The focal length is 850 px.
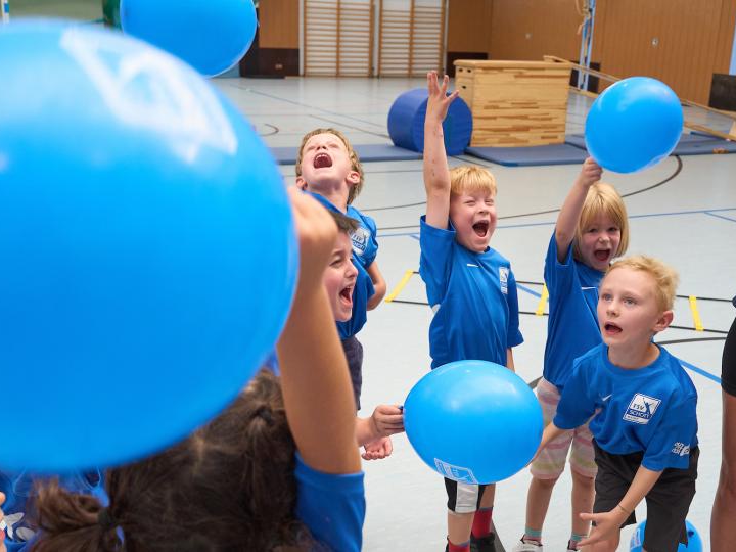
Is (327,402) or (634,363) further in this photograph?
(634,363)

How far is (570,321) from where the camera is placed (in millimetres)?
2369

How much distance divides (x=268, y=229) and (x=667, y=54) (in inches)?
672

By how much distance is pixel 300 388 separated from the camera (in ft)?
3.17

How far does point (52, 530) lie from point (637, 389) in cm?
137

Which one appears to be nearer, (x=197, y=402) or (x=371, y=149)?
(x=197, y=402)

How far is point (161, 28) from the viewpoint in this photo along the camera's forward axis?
1834 mm

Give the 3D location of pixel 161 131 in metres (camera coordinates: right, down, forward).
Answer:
(-0.14, -0.10, 0.59)

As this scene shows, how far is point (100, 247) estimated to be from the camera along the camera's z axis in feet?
1.83

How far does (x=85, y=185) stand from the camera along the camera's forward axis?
558mm

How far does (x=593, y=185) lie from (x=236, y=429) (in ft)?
5.25

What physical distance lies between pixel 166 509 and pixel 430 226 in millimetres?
1462

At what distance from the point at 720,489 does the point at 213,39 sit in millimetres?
1654

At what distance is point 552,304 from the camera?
2414 mm

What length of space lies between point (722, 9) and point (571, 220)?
1447 cm

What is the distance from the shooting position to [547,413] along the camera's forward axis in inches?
97.6

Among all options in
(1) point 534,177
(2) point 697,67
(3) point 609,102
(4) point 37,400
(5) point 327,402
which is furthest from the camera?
(2) point 697,67

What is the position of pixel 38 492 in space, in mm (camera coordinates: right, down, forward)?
(-409, 269, 1084)

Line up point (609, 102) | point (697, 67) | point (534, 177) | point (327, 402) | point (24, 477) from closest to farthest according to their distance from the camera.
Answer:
point (327, 402)
point (24, 477)
point (609, 102)
point (534, 177)
point (697, 67)

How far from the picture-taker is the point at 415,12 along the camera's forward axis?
2173 cm

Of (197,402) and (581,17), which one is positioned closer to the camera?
(197,402)

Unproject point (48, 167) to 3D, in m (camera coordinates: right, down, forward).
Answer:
(-0.20, -0.07, 0.55)

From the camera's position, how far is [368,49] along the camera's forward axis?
21.5 metres
